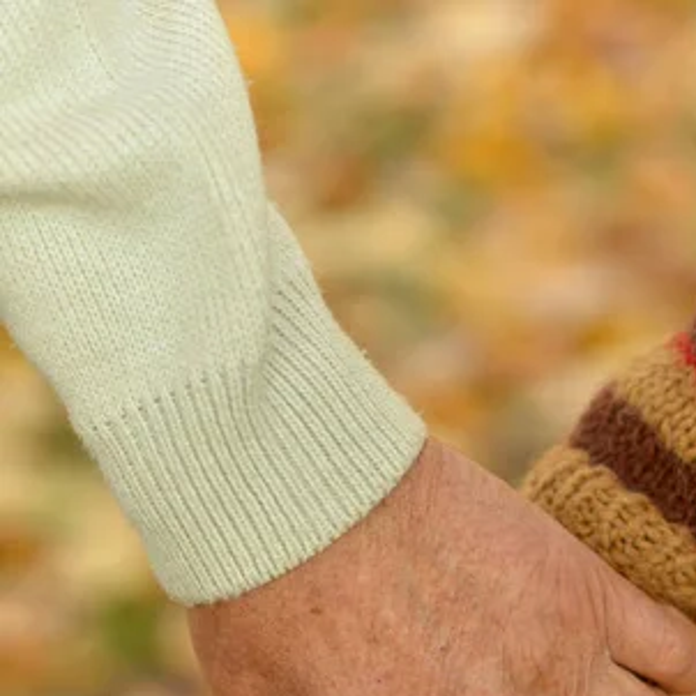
**Is the knit sweater cuff @ x=259, y=448 more than 18 centimeters wide, edge to edge? Answer yes or no.**
No

